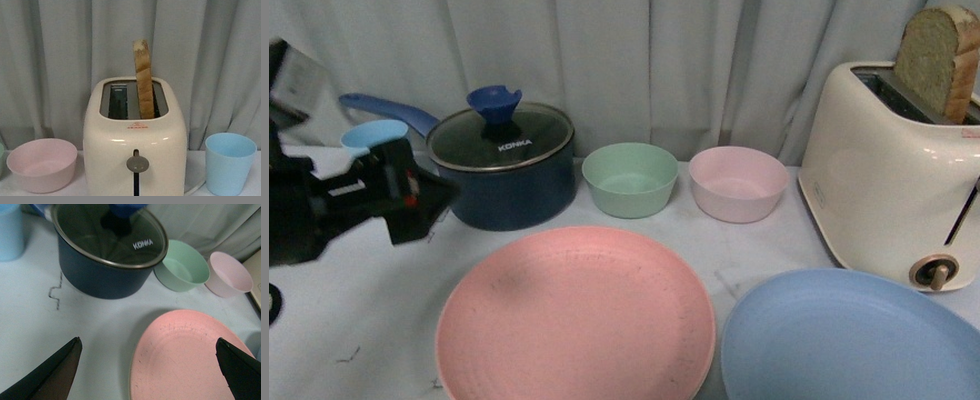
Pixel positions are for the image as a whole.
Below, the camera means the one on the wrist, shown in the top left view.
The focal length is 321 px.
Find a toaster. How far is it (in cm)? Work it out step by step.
Pixel: (109, 174)
Opposite edges: (83, 157), (185, 157)
Size in the image = 185 − 83 = 102 px
Actual size ≈ 12.3 cm
Depth = focal length × actual size ÷ size in the image = 321 × 12.3 ÷ 102 = 38.7 cm
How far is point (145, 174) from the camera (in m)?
0.37
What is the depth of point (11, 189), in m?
0.54
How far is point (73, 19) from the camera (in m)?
0.48
